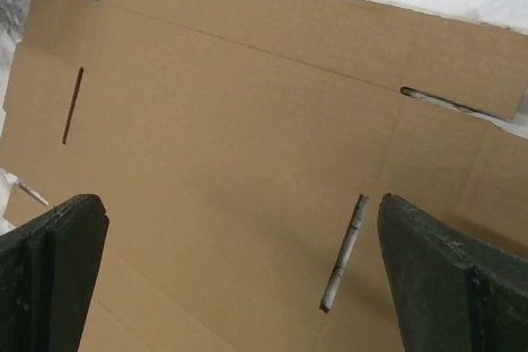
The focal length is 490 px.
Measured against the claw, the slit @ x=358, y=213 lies right.
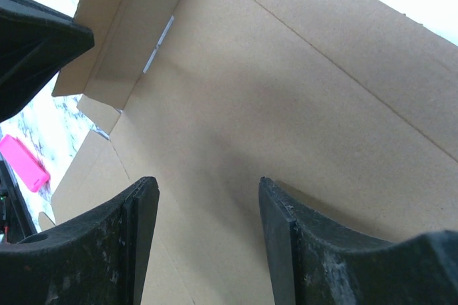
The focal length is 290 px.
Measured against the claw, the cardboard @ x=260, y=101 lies right.
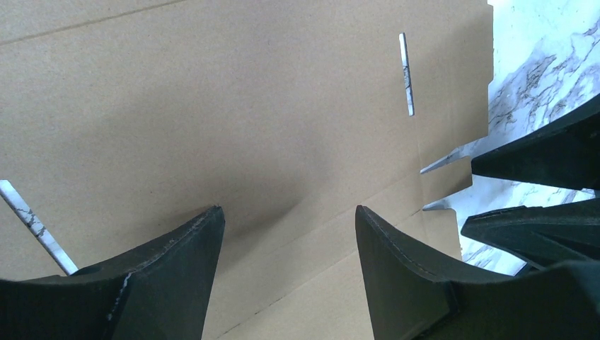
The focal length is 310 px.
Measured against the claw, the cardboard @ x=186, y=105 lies left.
